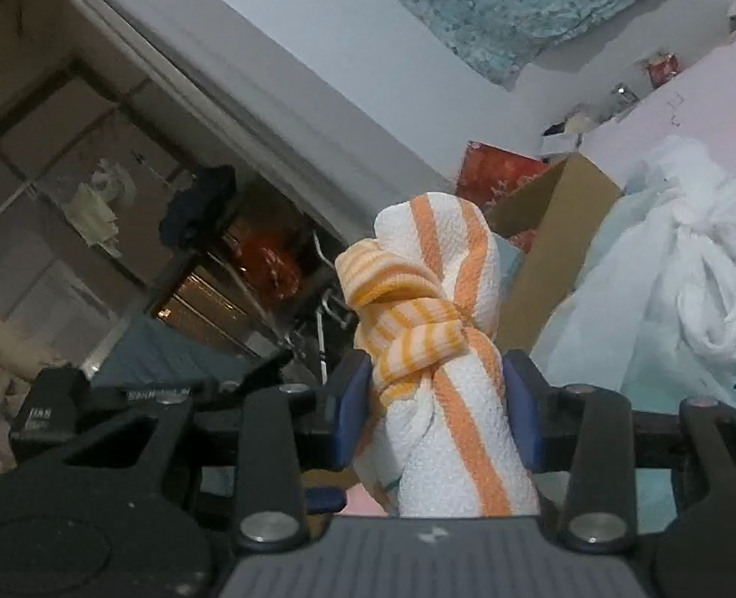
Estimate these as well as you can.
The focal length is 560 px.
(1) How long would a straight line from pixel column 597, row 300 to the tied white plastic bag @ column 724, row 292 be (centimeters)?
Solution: 6.5 cm
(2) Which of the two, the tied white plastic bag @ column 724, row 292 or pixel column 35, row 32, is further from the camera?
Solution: pixel column 35, row 32
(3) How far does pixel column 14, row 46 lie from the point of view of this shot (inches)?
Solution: 93.9 in
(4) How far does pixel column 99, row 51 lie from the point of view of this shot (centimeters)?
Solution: 243.7 cm
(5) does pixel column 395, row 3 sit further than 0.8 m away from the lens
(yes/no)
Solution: yes
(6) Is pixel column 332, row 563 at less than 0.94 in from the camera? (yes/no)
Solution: no
